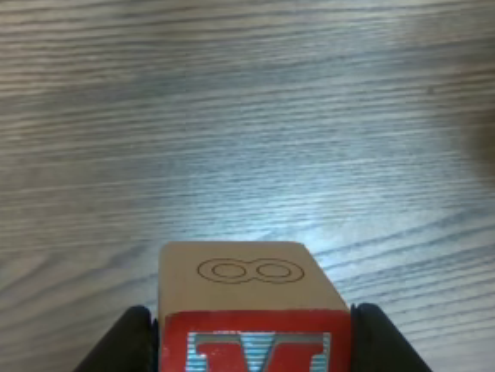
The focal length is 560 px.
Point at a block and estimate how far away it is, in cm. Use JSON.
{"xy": [253, 316], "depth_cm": 8.4}
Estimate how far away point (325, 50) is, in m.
0.263
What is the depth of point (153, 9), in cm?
25.7
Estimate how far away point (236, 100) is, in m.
0.272
